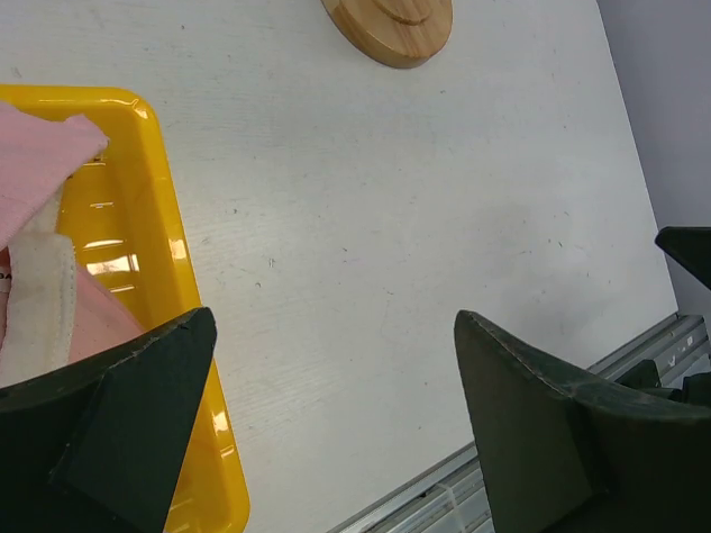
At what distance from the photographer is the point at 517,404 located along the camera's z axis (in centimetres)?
9.6

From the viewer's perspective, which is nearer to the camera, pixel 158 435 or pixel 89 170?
pixel 158 435

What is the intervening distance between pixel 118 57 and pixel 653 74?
2.506ft

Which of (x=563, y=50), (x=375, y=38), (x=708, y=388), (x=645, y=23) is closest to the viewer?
(x=375, y=38)

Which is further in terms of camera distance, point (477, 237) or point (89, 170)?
point (477, 237)

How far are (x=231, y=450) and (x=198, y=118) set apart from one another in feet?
0.74

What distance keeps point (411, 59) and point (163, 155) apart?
273 mm

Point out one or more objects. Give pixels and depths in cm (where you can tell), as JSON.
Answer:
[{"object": "tray", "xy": [166, 255], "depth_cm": 24.0}, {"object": "cream band", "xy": [43, 291]}]

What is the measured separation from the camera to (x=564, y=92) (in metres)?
0.60

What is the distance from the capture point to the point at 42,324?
8.64 inches

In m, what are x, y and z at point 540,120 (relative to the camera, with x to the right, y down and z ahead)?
(0.232, -0.182, 0.555)

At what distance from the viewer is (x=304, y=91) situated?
14.46 inches

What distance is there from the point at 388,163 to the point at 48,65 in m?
0.26

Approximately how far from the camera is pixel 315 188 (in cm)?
35.9

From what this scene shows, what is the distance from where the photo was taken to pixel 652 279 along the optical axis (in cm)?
65.7

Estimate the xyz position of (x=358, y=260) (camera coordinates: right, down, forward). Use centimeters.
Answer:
(0.3, -0.5, 37.2)

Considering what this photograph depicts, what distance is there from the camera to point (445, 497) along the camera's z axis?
0.38m

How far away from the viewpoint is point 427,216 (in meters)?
0.42
